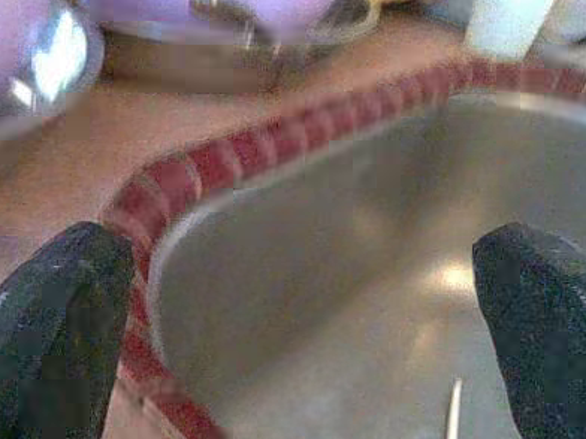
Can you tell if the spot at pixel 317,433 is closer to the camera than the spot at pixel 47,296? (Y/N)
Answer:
N.
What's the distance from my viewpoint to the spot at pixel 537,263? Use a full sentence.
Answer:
Seen from the camera, the spot at pixel 537,263 lies at a depth of 85 mm.
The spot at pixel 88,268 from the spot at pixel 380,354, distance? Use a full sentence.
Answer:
The 3D distance between the spot at pixel 88,268 and the spot at pixel 380,354 comes to 294 mm.
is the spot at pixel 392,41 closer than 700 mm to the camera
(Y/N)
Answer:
Y.
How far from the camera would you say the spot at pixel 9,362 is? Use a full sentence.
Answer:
The spot at pixel 9,362 is at a depth of 62 mm.
